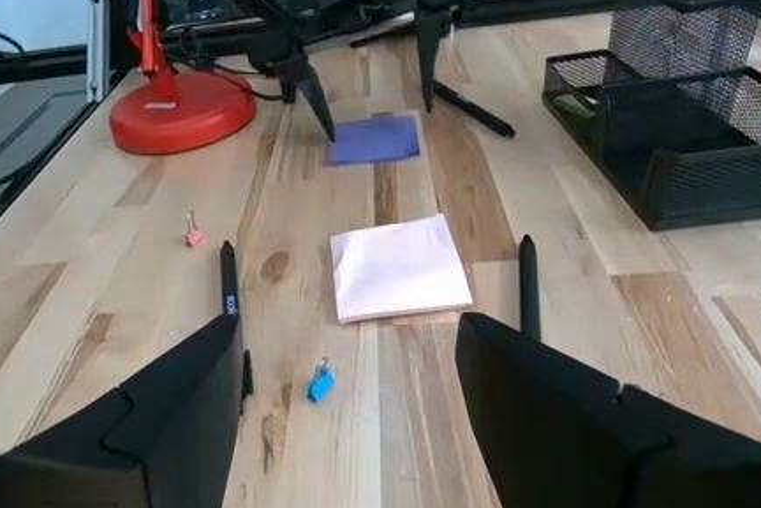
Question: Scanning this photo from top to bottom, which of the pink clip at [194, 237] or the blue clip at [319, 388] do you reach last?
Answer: the blue clip

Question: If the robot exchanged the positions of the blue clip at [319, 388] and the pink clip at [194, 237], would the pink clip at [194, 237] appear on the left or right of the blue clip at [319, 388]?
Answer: right

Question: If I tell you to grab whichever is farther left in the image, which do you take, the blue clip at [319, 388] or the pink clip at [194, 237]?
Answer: the pink clip

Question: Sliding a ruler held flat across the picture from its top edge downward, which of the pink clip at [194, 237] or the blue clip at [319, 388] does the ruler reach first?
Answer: the pink clip

